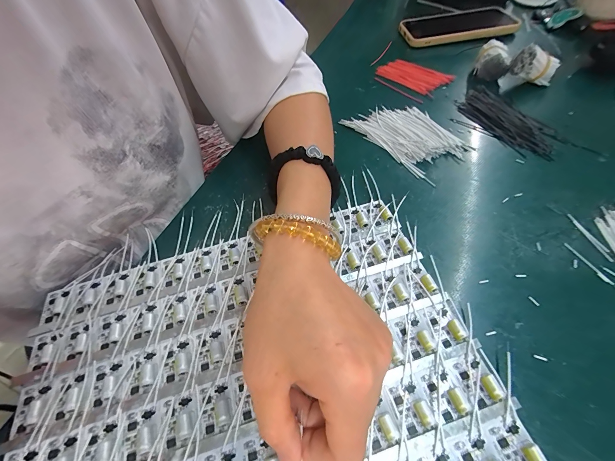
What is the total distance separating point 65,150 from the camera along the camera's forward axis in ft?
0.574

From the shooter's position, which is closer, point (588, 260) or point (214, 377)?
point (214, 377)

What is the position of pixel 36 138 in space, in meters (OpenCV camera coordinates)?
(-0.160, -0.054, 0.163)

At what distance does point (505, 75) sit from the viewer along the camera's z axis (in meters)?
0.347

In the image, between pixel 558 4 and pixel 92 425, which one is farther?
pixel 558 4

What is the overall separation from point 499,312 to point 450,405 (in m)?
0.075

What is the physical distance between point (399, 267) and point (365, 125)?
0.580ft

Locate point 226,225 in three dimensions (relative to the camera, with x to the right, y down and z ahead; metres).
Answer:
(-0.074, -0.004, 0.252)

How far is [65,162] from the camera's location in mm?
178

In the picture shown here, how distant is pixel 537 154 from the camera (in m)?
0.283

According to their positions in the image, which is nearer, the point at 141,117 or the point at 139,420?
the point at 139,420

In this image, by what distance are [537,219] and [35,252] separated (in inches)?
15.56

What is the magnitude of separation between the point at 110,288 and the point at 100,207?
6.5 centimetres

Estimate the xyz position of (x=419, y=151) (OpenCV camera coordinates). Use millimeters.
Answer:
(115, -81, 286)

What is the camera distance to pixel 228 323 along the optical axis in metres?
0.200

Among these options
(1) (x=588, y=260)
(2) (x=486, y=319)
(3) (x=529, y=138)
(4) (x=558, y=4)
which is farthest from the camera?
(4) (x=558, y=4)

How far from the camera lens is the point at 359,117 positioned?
322 millimetres

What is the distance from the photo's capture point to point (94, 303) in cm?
21.1

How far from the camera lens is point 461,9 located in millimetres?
502

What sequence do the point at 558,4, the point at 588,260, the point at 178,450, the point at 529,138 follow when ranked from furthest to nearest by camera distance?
the point at 558,4
the point at 529,138
the point at 588,260
the point at 178,450

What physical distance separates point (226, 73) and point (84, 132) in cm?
11.2

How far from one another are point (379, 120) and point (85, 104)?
270 mm

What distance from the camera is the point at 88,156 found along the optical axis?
18.5 centimetres
